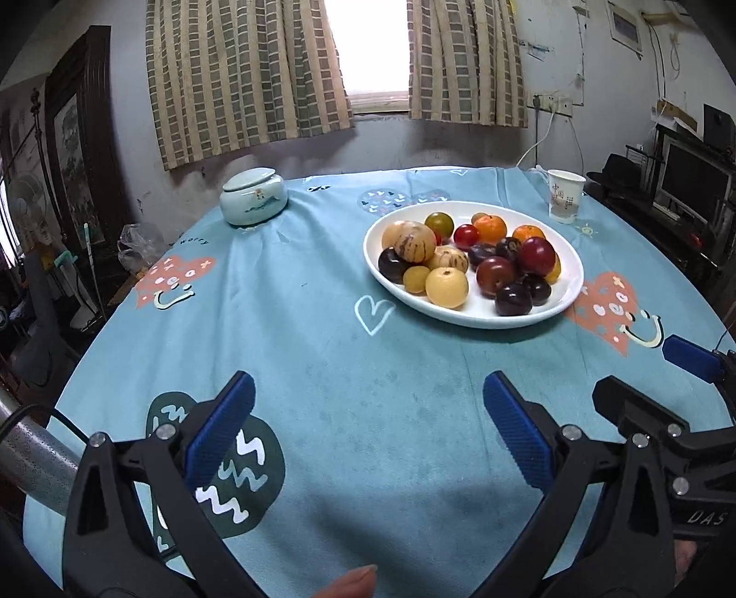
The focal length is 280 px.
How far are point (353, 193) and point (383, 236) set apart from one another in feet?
0.850

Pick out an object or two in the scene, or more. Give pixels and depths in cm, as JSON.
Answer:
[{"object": "teal cloth", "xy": [321, 349], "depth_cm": 24.1}, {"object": "pale lidded jar", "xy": [253, 202], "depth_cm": 45.8}, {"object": "oval plate", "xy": [474, 318], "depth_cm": 20.7}]

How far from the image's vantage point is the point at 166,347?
0.246 metres

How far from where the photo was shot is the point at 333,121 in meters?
0.900

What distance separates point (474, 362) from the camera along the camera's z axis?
213 millimetres

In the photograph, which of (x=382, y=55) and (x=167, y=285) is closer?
(x=167, y=285)

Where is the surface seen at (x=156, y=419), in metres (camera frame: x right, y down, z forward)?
(-0.184, 0.112, 0.177)

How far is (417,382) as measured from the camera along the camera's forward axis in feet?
0.680

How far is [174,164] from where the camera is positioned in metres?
0.954

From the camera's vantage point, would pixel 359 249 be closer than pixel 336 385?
No

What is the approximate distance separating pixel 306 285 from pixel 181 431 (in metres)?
0.262

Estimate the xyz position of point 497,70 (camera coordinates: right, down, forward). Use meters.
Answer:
(0.455, -0.776, 0.687)

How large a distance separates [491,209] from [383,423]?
33.8 cm

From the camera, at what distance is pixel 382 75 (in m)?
0.862

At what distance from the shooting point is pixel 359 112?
0.938 metres

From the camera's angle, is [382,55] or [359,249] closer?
[359,249]

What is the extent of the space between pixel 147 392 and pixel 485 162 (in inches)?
50.01

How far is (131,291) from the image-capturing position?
0.336 meters
